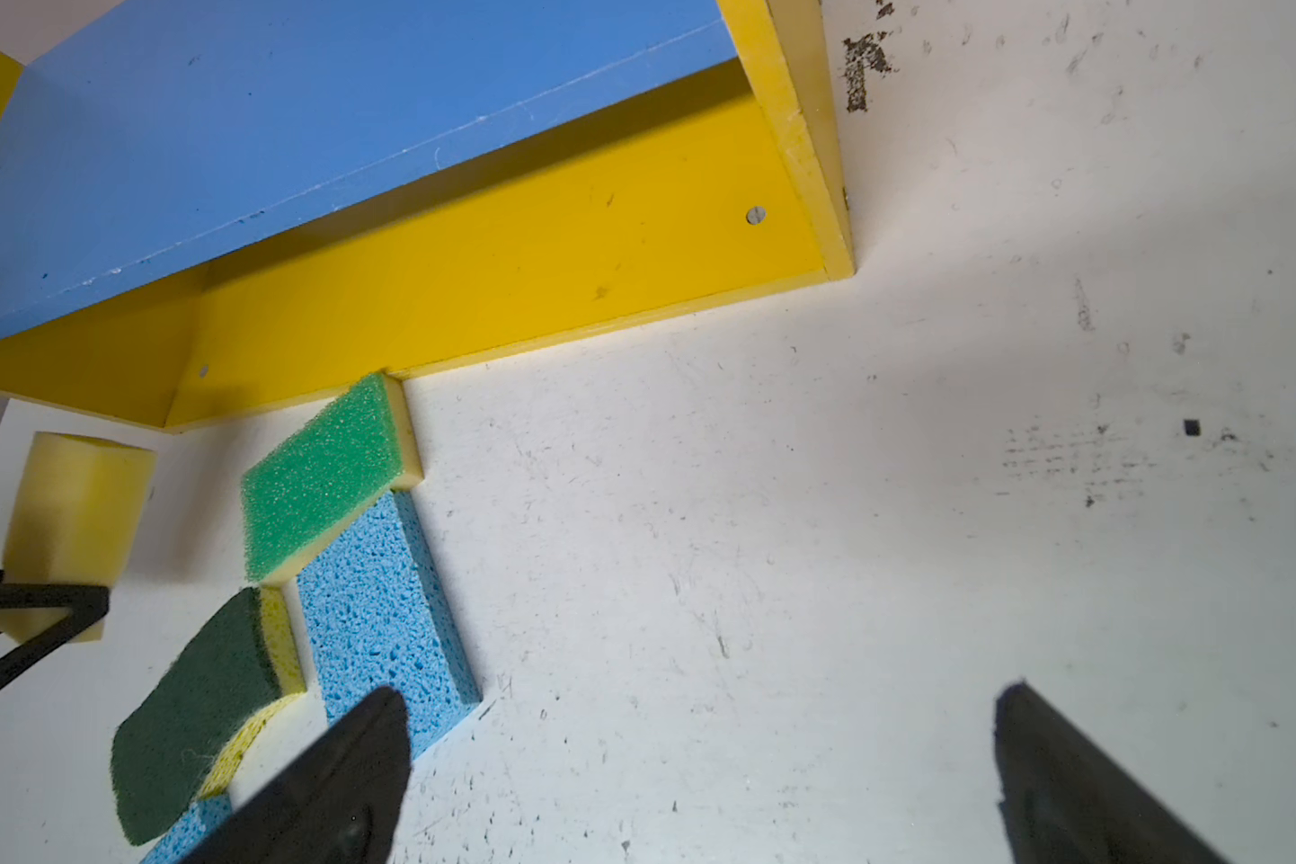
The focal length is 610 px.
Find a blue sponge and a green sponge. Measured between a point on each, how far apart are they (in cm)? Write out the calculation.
Blue sponge: at (384, 638), depth ≈ 30.3 cm
Green sponge: at (336, 466), depth ≈ 34.7 cm
Difference in the image plane ≈ 9.0 cm
Depth difference = 34.7 − 30.3 = 4.4 cm
Distance = √(difference in the image plane² + depth difference²) = √(9.0² + 4.4²) = 10.0 cm
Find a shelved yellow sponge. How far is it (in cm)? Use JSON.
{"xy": [84, 477], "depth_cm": 33.1}
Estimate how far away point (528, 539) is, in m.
0.304
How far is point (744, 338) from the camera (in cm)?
29.2
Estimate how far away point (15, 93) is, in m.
0.391
